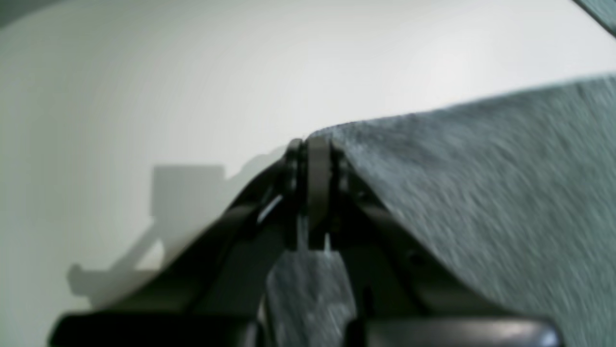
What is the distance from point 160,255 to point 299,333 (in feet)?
0.288

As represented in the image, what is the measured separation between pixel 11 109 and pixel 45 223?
0.279ft

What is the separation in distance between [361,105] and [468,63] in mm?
96

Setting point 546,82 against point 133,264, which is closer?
point 133,264

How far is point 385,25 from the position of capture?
208mm

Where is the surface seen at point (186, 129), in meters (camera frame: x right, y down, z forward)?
(-0.083, -0.031, 0.171)

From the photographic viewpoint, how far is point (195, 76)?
183 mm

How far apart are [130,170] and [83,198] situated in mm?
30

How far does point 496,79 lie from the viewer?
0.198m

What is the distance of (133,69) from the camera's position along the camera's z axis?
181 millimetres

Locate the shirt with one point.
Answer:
(481,202)

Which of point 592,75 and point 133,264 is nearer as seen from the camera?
point 133,264

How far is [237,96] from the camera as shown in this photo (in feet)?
0.591

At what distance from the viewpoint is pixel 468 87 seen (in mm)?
195

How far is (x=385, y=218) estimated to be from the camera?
75 millimetres

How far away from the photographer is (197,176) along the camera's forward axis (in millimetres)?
161

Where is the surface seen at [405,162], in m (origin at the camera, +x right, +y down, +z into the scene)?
(0.059, -0.009, 0.167)
